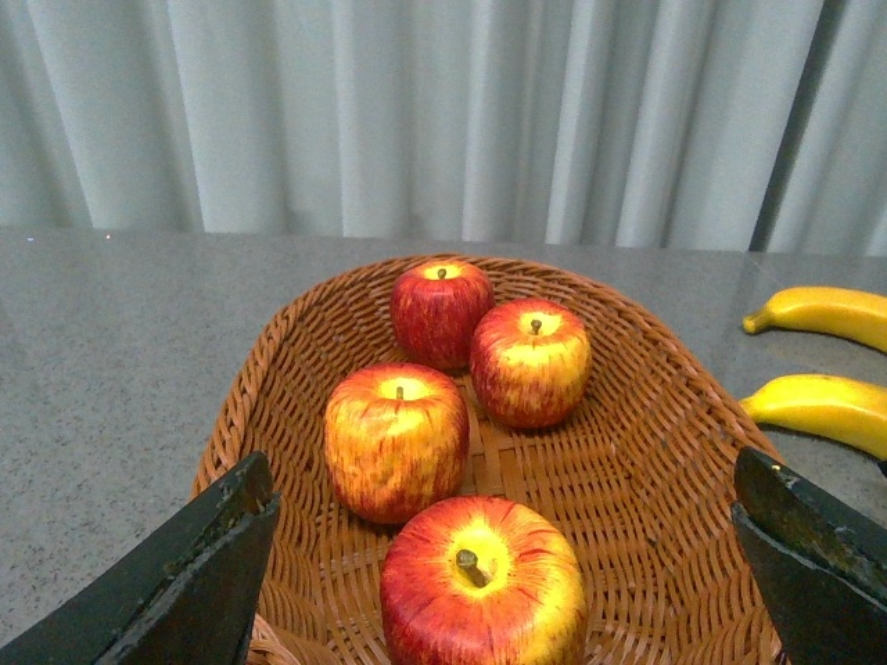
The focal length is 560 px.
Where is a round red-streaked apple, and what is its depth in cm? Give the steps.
Pixel: (481, 578)
Endpoints: (381, 580), (581, 580)
Span in the image = 581 - 381 = 200 px
True span ≈ 6.4 cm
Depth = focal length * true span / span in the image = 560 * 6.4 / 200 = 17.9 cm
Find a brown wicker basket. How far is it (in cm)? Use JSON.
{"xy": [632, 477], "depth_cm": 29.5}
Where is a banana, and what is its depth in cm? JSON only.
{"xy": [846, 312], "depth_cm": 45.4}
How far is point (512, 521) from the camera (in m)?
0.189
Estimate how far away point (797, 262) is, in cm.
62.4
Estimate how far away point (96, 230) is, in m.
0.660
